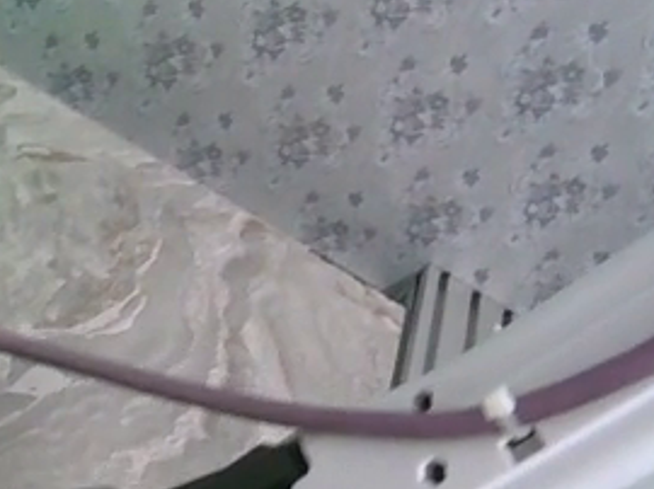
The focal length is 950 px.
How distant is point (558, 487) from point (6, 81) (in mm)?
529

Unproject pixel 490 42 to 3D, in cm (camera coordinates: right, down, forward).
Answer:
(10.4, -13.1, 66.5)

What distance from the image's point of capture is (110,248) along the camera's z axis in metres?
0.59

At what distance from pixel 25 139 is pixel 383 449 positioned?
451mm

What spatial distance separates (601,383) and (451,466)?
0.127 ft

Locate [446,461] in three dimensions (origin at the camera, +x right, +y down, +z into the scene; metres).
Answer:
(0.028, 0.052, 0.229)

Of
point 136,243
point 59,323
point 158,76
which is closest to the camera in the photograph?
point 59,323

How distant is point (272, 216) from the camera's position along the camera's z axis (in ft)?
2.52

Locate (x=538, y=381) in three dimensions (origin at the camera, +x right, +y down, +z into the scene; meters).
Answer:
(0.048, 0.032, 0.226)

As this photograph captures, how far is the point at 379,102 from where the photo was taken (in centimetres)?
70.0

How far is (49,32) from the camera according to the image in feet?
2.34

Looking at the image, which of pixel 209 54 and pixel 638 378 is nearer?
pixel 638 378

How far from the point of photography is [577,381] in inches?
8.67

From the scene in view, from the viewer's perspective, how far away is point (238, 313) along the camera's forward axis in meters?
0.61

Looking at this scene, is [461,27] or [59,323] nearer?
[59,323]

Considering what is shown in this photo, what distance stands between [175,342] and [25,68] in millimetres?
294

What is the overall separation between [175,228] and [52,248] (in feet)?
0.32

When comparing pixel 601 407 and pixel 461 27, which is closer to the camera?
pixel 601 407

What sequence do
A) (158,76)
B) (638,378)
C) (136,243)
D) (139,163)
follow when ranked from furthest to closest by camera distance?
(158,76)
(139,163)
(136,243)
(638,378)

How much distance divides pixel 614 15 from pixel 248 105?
0.817ft

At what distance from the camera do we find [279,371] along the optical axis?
597 millimetres

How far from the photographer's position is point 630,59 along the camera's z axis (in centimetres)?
65.7

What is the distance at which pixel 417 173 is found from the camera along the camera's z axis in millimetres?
726
